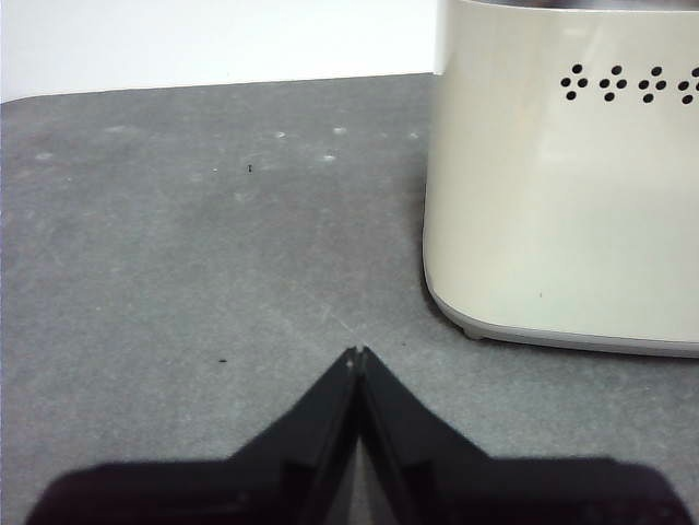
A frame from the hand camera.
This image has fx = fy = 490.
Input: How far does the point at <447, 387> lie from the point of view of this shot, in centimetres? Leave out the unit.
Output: 25.6
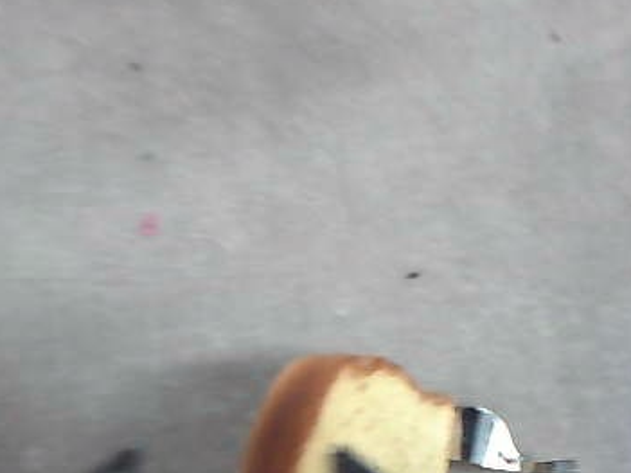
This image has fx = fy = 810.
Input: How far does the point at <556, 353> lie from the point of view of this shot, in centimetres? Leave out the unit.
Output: 35.2
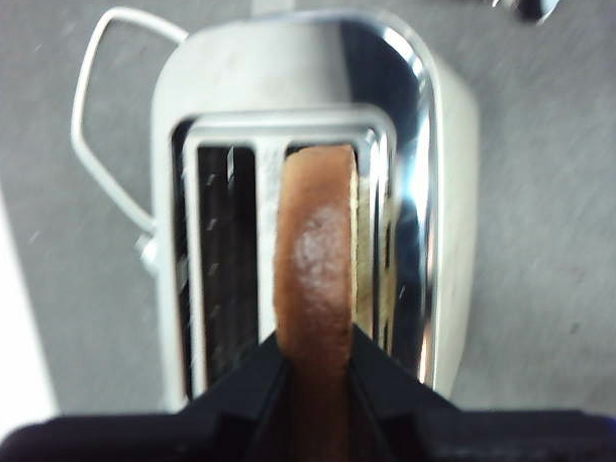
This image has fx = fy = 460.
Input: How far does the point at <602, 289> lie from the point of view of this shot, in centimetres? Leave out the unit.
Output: 33.0
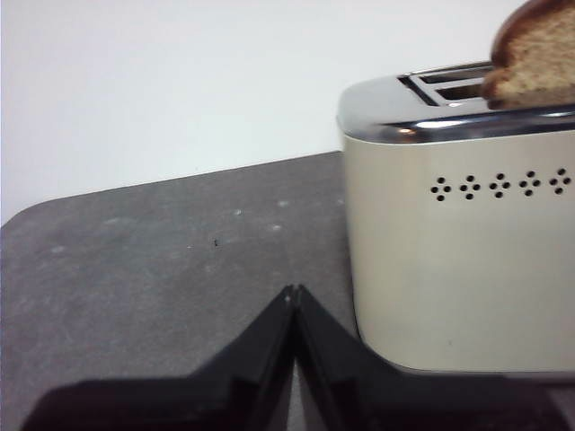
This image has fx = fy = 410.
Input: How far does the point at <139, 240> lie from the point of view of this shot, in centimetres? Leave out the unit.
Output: 54.1
